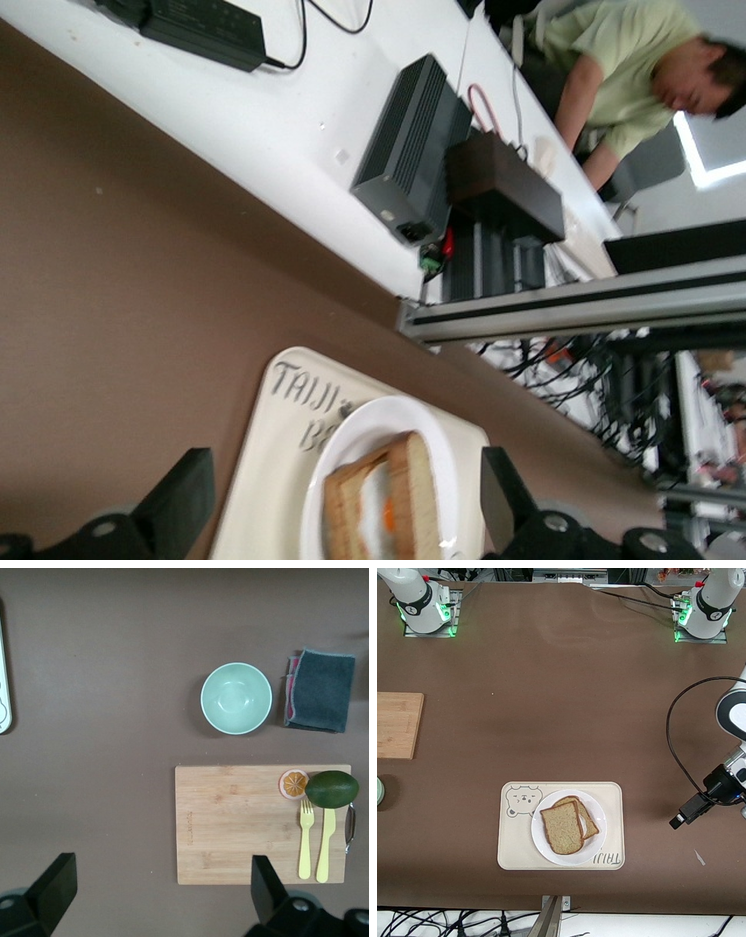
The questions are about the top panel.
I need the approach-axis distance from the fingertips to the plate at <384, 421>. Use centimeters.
Something like 30 centimeters.

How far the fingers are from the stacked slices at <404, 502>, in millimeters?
Around 271 millimeters to the stacked slices at <404, 502>.

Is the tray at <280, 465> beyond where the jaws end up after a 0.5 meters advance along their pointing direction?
no

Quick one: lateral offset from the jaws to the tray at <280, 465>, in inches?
Looks like 3 inches to the left.

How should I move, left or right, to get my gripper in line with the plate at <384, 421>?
For the plate at <384, 421>, it's right.

